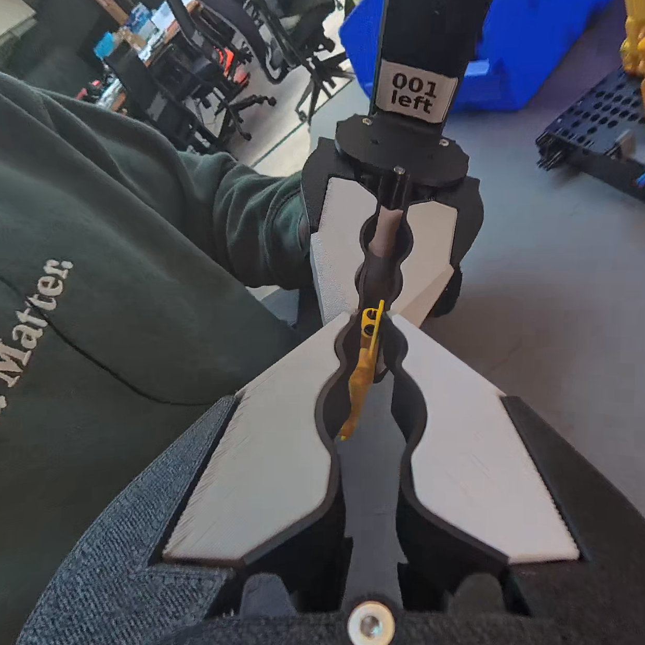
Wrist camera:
The spot at (100, 224) from the spot at (498, 35), distance, in cm?
Answer: Approximately 31.1 cm.
i need the depth for the spot at (498, 35)
Use cm.
Answer: Approximately 30.8 cm.
So how far away from us is the spot at (100, 224) in this picture, in cm?
Answer: Approximately 31.0 cm.
How far is the spot at (241, 369) from me, looking through this camera, in cm?
Answer: Approximately 31.4 cm.
If you measured straight from the spot at (226, 351) to the spot at (241, 369) with a ruler, what would you get, in cm?
Answer: Approximately 1.7 cm.
Depth of the spot at (226, 351) from the viewer, in cm?
Answer: Approximately 31.6 cm.
